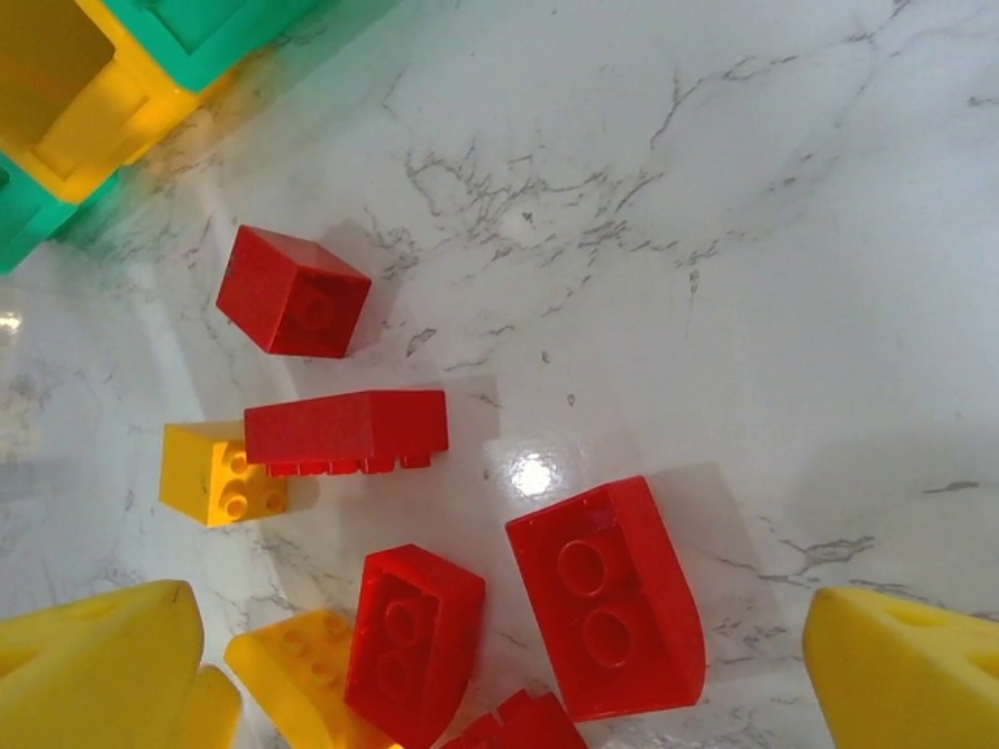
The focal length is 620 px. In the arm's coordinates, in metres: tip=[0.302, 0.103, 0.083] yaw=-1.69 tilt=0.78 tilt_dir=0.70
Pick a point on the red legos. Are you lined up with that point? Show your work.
Red legos: pixel (607, 596)
Going straight down, the gripper lands at: (643, 557)
Error right in the picture ≈ -0.010 m
Error up in the picture ≈ -0.010 m
Picture right, in the arm's axes = (cos(yaw), sin(yaw)) = (cos(-1.69), sin(-1.69)) = (-0.119, -0.993)
Picture up, in the arm's axes = (-sin(yaw), cos(yaw)) = (0.993, -0.119)
Move = error right × picture right + error up × picture up = -0.010 × (-0.119, -0.993) + (-0.010) × (0.993, -0.119) = (-0.009, 0.011) m
Target = tip + move = (0.302, 0.103) + (-0.009, 0.011) = (0.293, 0.114) m
Distance to move = √((-0.009)² + 0.011²) = 0.014 m
Lined up (within 0.02 m)? 0.014 < 0.02, so yes
